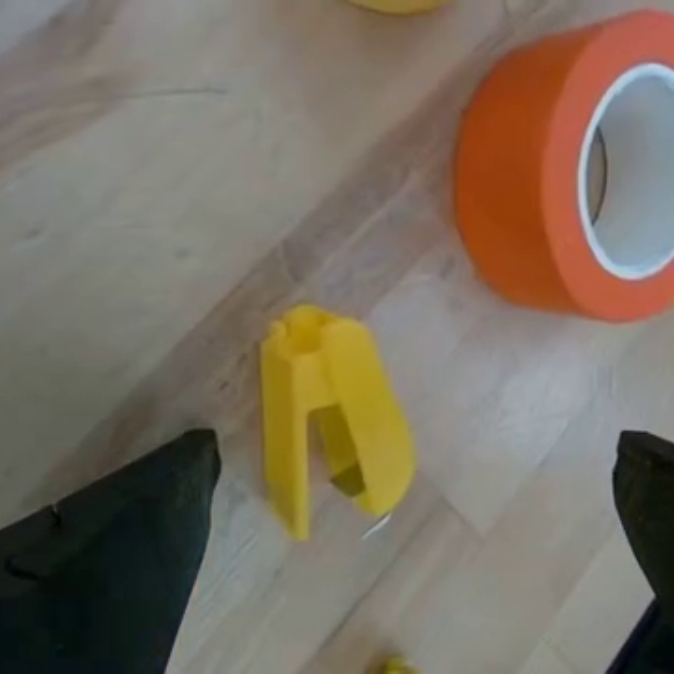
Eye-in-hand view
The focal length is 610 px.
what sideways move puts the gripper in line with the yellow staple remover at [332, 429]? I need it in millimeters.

Left 14 millimeters.

